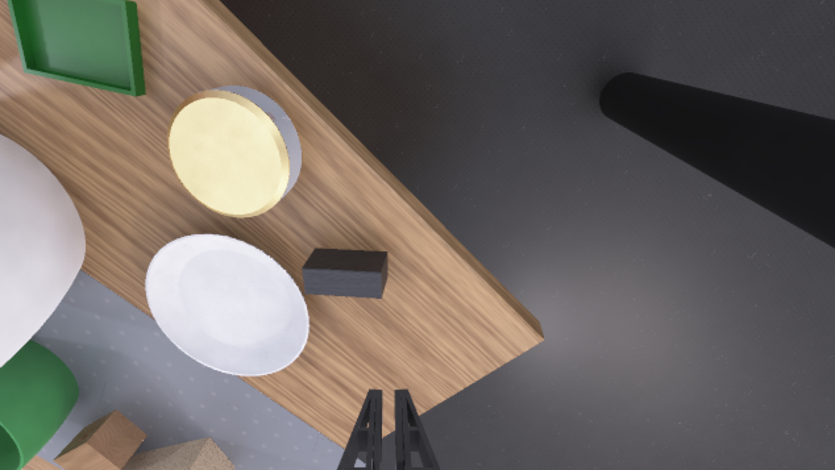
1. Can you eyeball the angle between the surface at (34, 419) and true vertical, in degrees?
2
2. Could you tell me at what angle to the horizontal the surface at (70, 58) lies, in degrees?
0
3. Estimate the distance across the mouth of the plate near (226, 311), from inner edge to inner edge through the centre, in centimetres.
14.1
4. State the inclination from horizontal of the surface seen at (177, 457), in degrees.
90
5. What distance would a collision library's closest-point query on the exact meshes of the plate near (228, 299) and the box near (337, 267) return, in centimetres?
1.2
